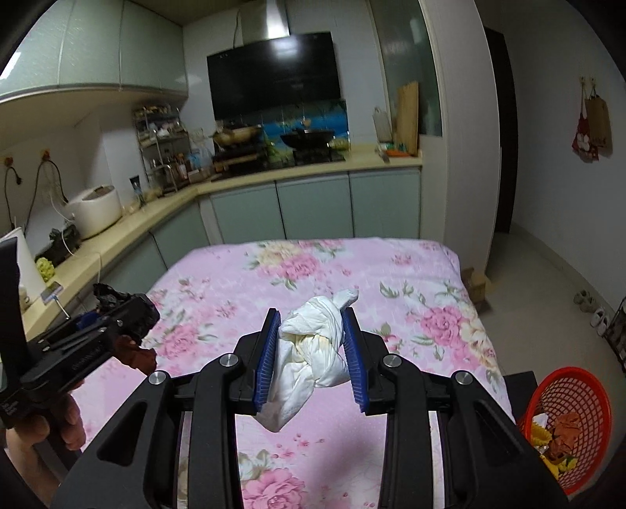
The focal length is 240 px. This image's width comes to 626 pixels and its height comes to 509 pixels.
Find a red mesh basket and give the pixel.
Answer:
(567, 396)

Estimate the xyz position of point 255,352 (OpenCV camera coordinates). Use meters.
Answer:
(-0.020, 0.035, 0.082)

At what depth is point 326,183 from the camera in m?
1.14

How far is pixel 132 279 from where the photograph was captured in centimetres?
65.6

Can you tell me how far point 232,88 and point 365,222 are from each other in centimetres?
122.5

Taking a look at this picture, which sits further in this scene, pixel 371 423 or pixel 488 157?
pixel 488 157

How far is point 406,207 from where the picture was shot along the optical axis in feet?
3.92

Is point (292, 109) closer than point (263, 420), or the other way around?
point (263, 420)

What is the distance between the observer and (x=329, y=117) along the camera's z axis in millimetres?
1452

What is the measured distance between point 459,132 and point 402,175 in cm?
40.2

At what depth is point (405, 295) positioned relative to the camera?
0.37 m

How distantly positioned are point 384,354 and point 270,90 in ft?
5.41

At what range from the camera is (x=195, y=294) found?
0.45m

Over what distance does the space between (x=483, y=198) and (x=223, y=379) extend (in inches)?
46.75

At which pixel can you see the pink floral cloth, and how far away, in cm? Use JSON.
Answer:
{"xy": [391, 274], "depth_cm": 42.6}

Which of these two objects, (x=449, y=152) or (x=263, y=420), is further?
(x=449, y=152)

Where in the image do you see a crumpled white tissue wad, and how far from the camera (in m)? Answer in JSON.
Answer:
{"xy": [309, 352], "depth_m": 0.103}

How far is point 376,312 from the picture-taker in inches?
13.79

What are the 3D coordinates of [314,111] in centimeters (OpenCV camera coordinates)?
(2.1, -99.3, 143.1)

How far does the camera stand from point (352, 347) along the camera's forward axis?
0.09 m
